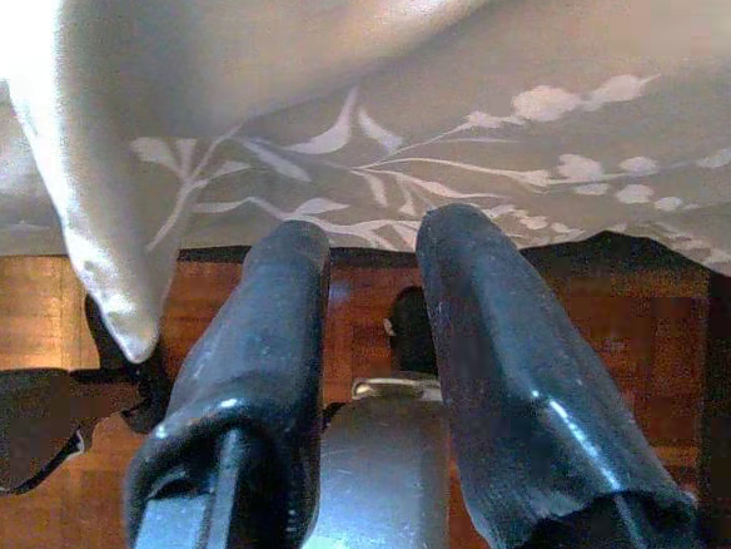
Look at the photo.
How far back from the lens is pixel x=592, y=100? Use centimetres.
17.2
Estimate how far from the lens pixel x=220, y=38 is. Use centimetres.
12.4
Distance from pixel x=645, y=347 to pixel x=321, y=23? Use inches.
27.1
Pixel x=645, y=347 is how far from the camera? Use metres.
0.667
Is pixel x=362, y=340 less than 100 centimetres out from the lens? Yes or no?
Yes
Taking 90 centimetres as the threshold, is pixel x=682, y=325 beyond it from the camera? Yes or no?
No
